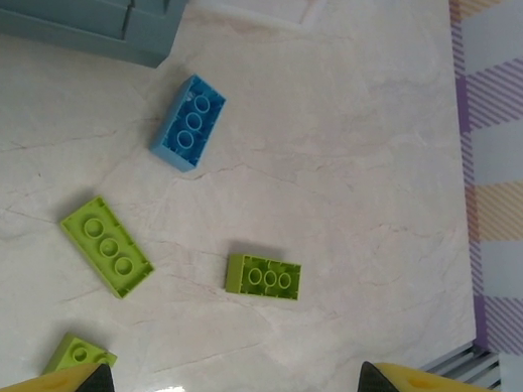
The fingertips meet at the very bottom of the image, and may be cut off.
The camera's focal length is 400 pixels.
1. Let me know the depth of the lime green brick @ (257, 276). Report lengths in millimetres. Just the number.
320
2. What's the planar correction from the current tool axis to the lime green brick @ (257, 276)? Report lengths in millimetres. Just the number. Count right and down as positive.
(19, 98)
